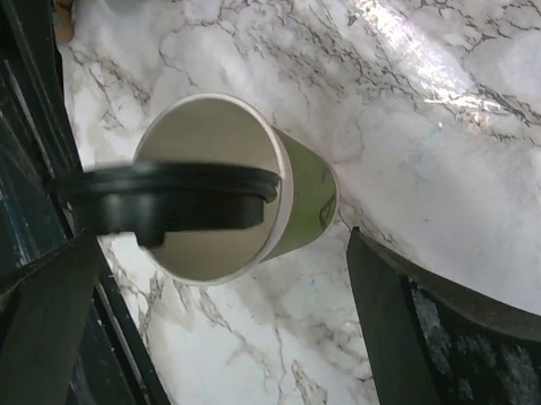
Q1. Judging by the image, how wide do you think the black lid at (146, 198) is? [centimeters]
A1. Approx. 2.2cm

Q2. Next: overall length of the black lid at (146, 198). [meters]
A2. Approx. 0.068m

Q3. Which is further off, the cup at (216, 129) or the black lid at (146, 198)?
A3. The cup

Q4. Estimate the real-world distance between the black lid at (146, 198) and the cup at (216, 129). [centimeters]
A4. Approx. 9.5cm

